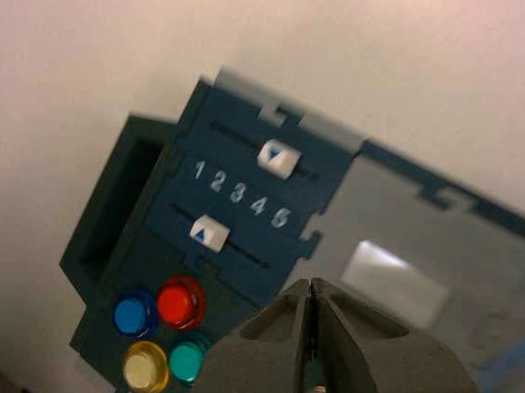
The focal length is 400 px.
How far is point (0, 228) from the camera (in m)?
0.416
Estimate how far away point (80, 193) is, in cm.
38.1
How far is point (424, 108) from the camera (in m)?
0.280
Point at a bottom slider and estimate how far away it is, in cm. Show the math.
Pixel: (209, 232)
Endpoints: (194, 223), (224, 241)
Size in pixels = sqrt((224 - 194)**2 + (241 - 223)**2) = 35 px
Physical size ~ 2.0 cm
Distance = focal length * physical size / size in pixels = 400 * 2.0 / 35 = 22.9 cm
